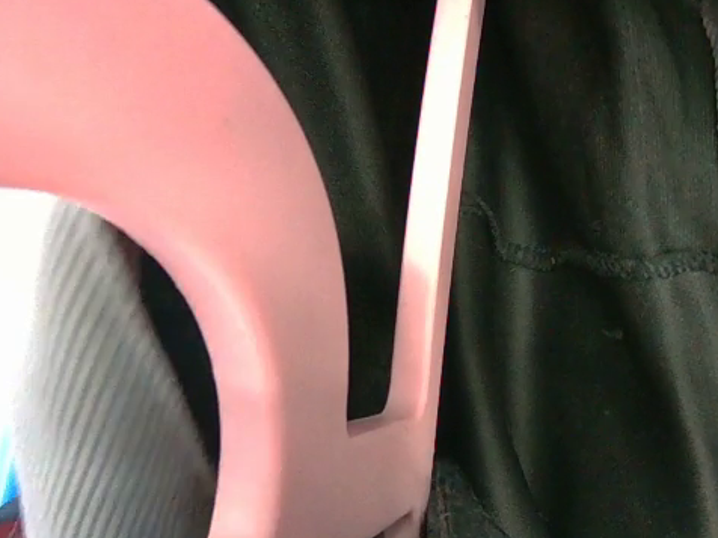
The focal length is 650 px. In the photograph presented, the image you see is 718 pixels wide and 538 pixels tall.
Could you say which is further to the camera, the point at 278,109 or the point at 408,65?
the point at 408,65

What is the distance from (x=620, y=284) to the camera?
14.0 centimetres

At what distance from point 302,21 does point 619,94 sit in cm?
6.8

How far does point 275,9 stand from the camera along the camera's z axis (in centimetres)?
13.0

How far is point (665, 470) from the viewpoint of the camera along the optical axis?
0.438 ft

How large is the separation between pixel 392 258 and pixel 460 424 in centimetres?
3.7

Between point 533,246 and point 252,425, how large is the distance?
0.090 meters

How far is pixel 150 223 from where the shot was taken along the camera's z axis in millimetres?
64

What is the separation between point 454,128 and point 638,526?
0.092m

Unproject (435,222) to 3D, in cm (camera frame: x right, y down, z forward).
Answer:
(1.4, -0.8, 11.8)

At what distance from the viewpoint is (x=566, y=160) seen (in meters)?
0.142

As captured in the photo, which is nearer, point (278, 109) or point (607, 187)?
point (278, 109)

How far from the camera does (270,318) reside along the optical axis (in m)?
0.074

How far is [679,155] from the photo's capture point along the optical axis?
0.464ft

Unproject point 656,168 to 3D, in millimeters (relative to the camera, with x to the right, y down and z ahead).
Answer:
(65, -22, 139)

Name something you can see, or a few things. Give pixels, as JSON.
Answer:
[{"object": "pink hanger", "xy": [272, 380]}]

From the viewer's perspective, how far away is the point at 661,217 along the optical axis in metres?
0.138
